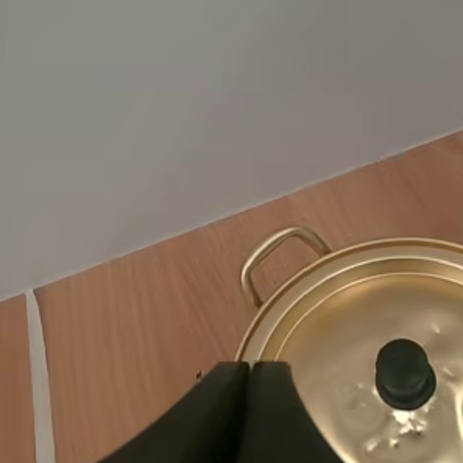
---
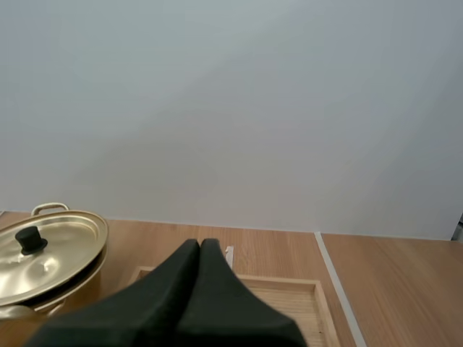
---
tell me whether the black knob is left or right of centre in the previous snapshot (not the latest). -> right
